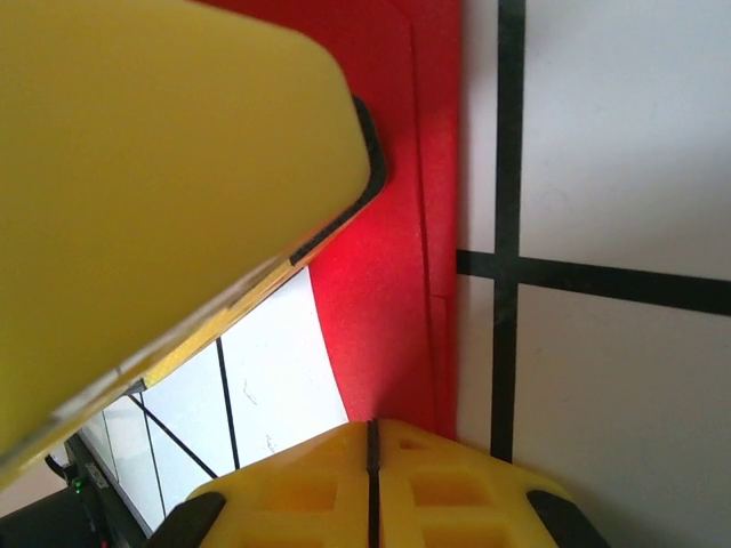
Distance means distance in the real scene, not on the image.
The Euclidean distance from the spot at 295,460 to the spot at 74,520 measures 36.6 cm.
In camera coordinates, the spot at 529,137 has a depth of 6.0 cm.
In this image, the depth of the spot at 295,460 is roughly 7.3 cm.
